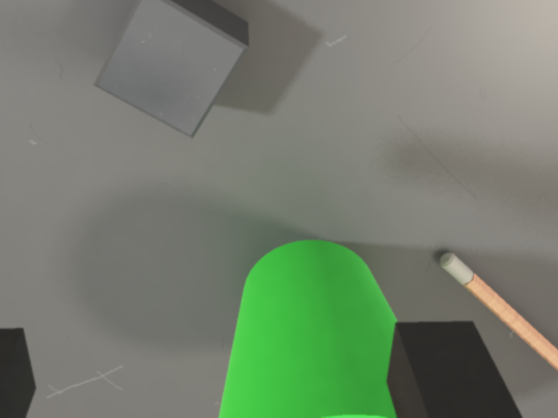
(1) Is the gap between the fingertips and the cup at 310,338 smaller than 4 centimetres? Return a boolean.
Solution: false
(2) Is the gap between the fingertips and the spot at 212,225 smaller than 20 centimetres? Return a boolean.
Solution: true
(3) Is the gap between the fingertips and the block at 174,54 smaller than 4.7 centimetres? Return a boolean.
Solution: false
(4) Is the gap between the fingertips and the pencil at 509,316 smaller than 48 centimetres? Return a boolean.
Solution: true
